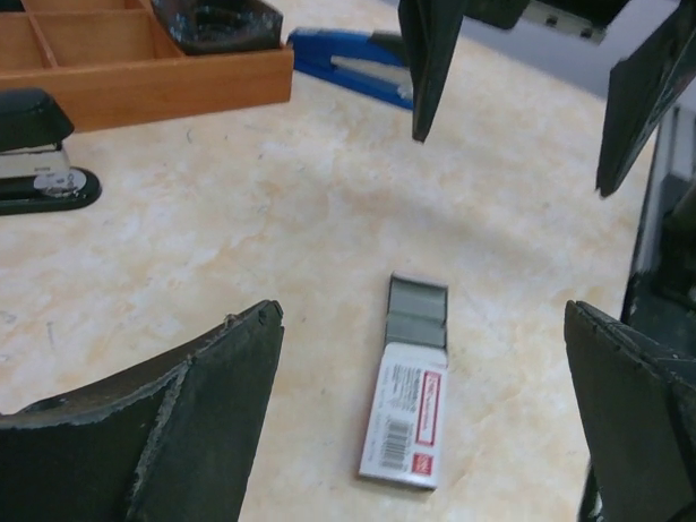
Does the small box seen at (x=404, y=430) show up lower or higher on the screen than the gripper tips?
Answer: lower
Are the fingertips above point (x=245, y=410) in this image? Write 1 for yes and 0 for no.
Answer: 1
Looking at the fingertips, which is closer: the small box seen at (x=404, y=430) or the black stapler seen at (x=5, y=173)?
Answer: the small box
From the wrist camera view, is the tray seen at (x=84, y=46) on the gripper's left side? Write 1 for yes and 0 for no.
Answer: 1
